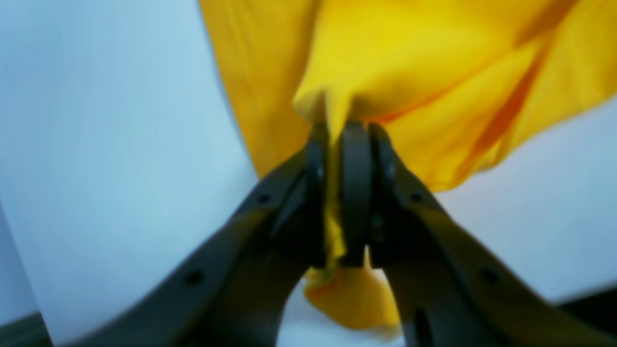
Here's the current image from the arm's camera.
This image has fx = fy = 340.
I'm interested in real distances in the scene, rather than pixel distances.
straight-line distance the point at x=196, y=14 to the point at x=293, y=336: 22.9cm
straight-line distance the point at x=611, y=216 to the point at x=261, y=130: 19.1cm
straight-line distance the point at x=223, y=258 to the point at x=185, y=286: 0.8cm
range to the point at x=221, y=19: 22.8cm
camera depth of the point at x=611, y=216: 13.4cm
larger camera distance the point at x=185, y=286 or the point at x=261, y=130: the point at x=261, y=130
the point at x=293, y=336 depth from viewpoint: 22.5cm
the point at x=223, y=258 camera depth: 6.9cm
